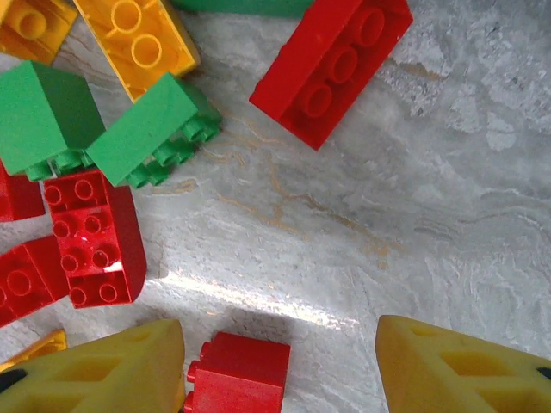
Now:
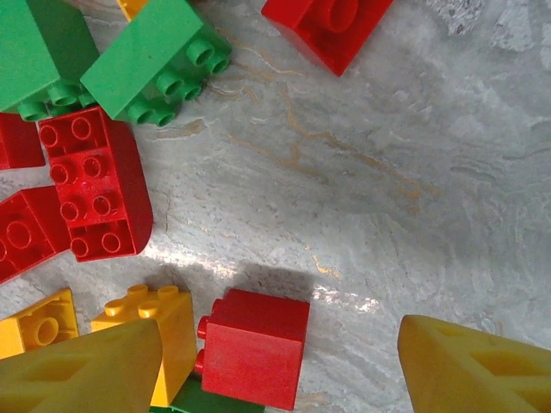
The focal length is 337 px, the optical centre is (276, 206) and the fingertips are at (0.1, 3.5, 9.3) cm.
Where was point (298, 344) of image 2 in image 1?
[279, 389]
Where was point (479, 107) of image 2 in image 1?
[437, 177]
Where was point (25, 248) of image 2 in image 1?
[24, 295]
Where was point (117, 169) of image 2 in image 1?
[115, 226]
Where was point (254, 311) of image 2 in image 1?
[239, 355]
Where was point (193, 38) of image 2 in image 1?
[189, 120]
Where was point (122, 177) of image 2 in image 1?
[120, 233]
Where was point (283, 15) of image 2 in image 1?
[268, 107]
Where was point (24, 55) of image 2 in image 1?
[35, 128]
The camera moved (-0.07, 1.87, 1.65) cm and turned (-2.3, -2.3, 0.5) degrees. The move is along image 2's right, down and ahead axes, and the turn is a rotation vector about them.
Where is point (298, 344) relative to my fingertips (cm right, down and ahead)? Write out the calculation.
Match in image 1: (279, 389)
Lens distortion: small
Without the rotation = (279, 389) rotated by (2.3, 2.3, -0.5) degrees = (294, 372)
Parallax in y = 372 − 344 = 28 px
Pixels from centre = 372 − 206 = 166 px
Depth = (focal length × move down − pixels from centre × move ahead) / parallax = (337 × 1.87 − 166 × 1.65) / 28 = (630.19 − 273.9) / 28 = 356.29 / 28 = 12.7 cm
Right of the camera = (x − centre x) × depth / focal length = (298 − 276) × 12.7 / 337 = 0.8 cm
Down from the camera = (y − centre y) × depth / focal length = (344 − 206) × 12.7 / 337 = 5.2 cm
Offset = (right, down, depth) − fingertips = (0.8, 5.2, 12.7) − (0.1, 3.5, 9.3) = (0.7, 1.7, 3.4) cm
Would the fingertips close on that exact spot? no
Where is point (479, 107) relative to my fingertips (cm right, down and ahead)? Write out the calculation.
Match in image 1: (437, 177)
Lens distortion: small
Without the rotation = (437, 177) rotated by (2.3, 2.3, -0.5) degrees = (454, 161)
Parallax in y = 161 − 107 = 54 px
Pixels from centre = 161 − 206 = -45 px
Depth = (focal length × move down − pixels from centre × move ahead) / parallax = (337 × 1.87 − (-45) × 1.65) / 54 = (630.19 − (-74.25)) / 54 = 704.44 / 54 = 13.0 cm
Right of the camera = (x − centre x) × depth / focal length = (479 − 276) × 13.0 / 337 = 7.8 cm
Down from the camera = (y − centre y) × depth / focal length = (107 − 206) × 13.0 / 337 = -3.8 cm
Offset = (right, down, depth) − fingertips = (7.8, -3.8, 13.0) − (0.1, 3.5, 9.3) = (7.7, -7.3, 3.7) cm
Would the fingertips close on that exact spot? no
